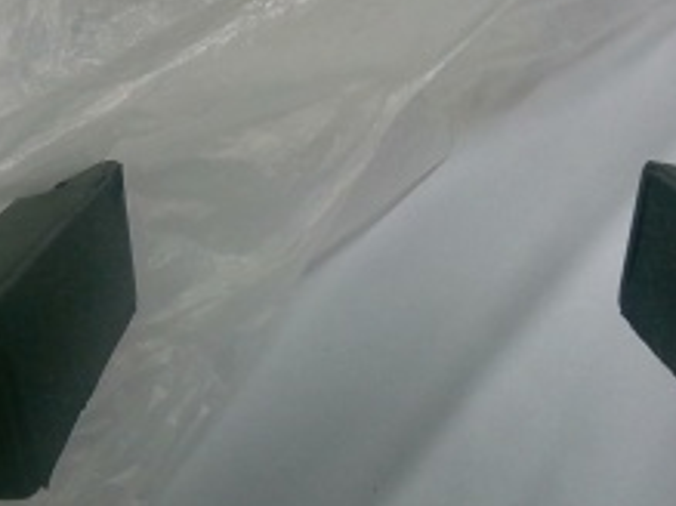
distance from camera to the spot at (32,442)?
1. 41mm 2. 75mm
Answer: 2
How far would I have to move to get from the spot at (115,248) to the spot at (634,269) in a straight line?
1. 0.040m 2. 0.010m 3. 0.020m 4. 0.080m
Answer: 4
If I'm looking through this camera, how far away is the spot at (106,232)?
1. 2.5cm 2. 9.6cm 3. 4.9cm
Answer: 2
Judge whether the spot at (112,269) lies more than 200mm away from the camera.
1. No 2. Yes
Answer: 1
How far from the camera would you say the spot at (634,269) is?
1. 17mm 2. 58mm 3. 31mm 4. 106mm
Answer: 4
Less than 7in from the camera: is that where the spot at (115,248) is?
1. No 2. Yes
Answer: 2
